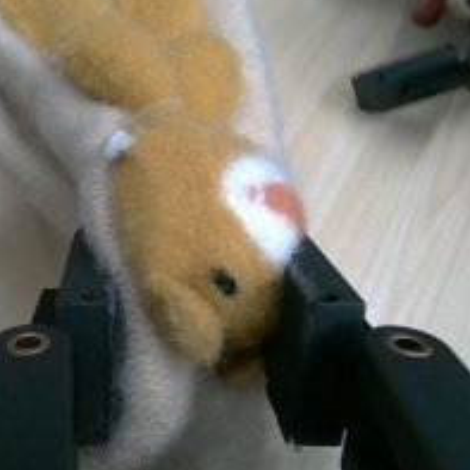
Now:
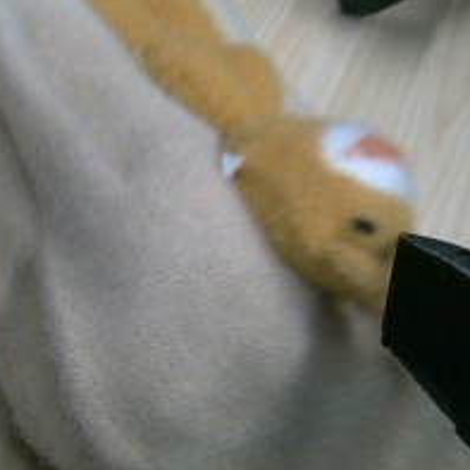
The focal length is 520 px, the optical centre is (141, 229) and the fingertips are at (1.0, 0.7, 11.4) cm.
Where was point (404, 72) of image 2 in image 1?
[406, 162]
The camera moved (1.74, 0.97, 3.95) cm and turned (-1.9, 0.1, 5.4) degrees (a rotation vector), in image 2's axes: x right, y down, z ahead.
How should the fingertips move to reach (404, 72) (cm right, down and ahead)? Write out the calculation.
In image 1: (406, 162)
Lens distortion: small
With the camera's turn undone = (406, 162) rotated by (1.9, -0.1, -5.4) degrees = (398, 120)
Shift in y = 120 - 72 = 48 px
Pixels from centre = 120 - 229 = -109 px
Depth = (focal length * move down - pixels from centre * move ahead) / shift = (520 * 0.97 - (-109) * 3.95) / 48 = (504.4 - (-430.55)) / 48 = 934.95 / 48 = 19.5 cm
Right of the camera = (x - centre x) * depth / focal length = (404 - 141) * 19.5 / 520 = 9.9 cm
Down from the camera = (y - centre y) * depth / focal length = (72 - 229) * 19.5 / 520 = -5.9 cm
From the fingertips = (right, down, depth) - fingertips = (9.9, -5.9, 19.5) - (1.0, 0.7, 11.4) = (8.9, -6.6, 8.1) cm
Between the fingers? no
